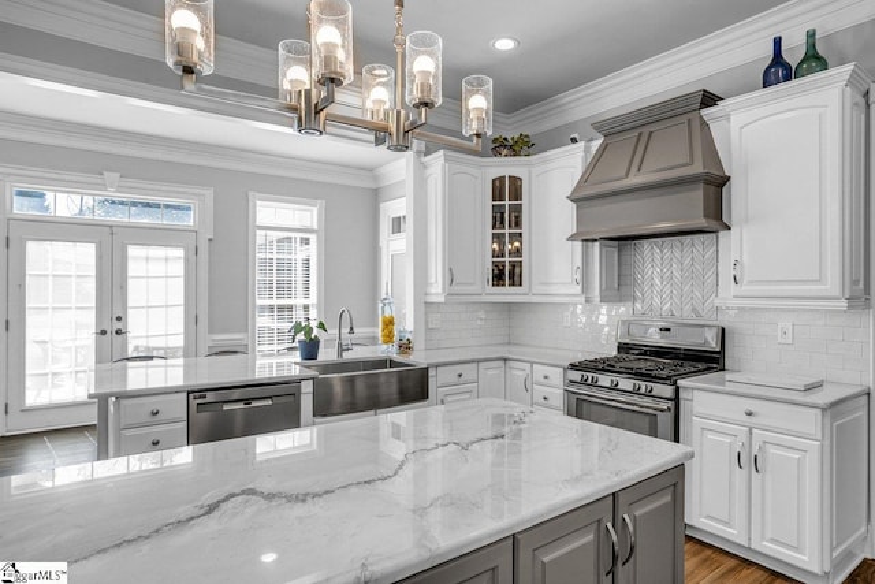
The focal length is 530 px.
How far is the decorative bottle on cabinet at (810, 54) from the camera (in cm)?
275.4
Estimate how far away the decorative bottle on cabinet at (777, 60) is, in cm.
285.2
